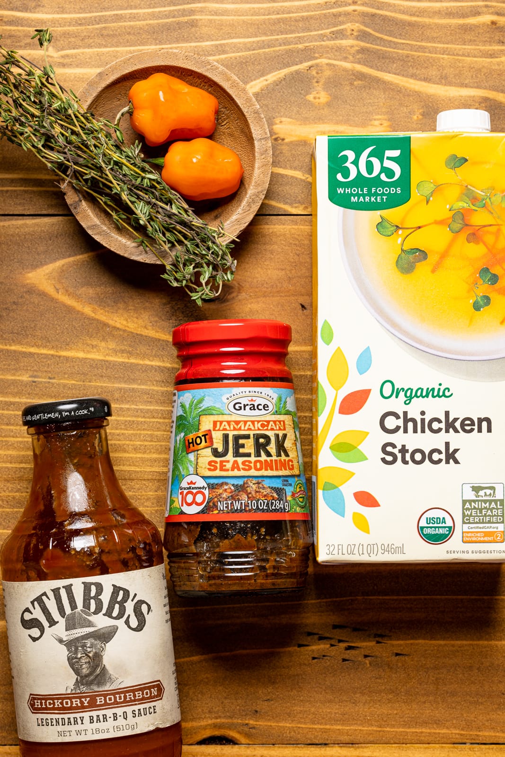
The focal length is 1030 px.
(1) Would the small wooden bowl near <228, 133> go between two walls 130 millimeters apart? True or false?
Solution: true
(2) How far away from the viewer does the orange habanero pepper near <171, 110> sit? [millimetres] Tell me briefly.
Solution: I'd estimate 473 millimeters.
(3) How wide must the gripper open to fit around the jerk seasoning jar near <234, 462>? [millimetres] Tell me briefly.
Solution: Just about 56 millimeters.
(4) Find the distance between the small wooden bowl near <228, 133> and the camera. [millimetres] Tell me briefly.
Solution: Somewhere near 494 millimeters.
